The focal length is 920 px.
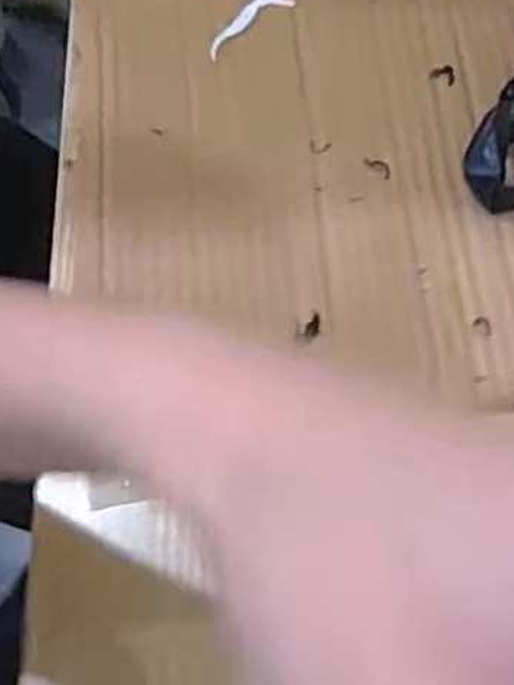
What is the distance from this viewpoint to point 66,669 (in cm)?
30.1

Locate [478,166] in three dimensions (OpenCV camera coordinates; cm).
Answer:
(8.9, -7.1, 37.5)

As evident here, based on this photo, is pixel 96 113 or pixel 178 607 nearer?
pixel 178 607

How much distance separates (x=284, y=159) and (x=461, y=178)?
74 millimetres

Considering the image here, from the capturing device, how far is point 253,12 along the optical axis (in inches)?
16.58

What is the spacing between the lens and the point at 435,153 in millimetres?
397

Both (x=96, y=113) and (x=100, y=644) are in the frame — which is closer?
(x=100, y=644)

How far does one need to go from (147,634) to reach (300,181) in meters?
0.190

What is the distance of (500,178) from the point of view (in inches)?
14.73

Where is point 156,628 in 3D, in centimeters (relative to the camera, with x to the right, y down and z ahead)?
(-3.4, 9.5, 30.8)

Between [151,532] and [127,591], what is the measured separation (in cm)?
2.1

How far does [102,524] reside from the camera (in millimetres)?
321

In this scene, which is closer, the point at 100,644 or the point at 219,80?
the point at 100,644

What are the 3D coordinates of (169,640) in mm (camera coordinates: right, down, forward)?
(-29, 98, 306)

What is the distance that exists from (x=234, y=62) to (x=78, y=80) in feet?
0.228

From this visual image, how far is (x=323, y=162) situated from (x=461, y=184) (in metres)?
0.058

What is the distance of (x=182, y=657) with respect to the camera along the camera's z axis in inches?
11.96

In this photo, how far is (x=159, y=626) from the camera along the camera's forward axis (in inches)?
12.12

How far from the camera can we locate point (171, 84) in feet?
1.308

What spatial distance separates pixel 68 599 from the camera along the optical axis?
310 millimetres

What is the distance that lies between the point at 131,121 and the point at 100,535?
175 millimetres
